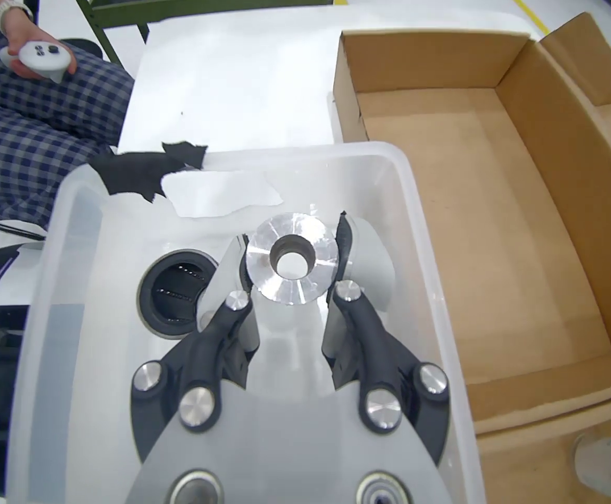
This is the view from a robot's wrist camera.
The surface at (78,283) lies at roughly 13.4 cm from the camera.
Comparing the surface at (242,91) and the surface at (421,184), the smaller distance from the camera belongs to the surface at (421,184).
Between the surface at (414,497) and the surface at (88,243), the more distant from the lens is the surface at (88,243).
The camera is separated from the surface at (74,94) by 37.0 cm.
The real-world distance between the surface at (173,100) and the surface at (414,497) is approximately 37.2 cm.
Seen from the camera, the surface at (173,100) lies at a depth of 27.8 cm.
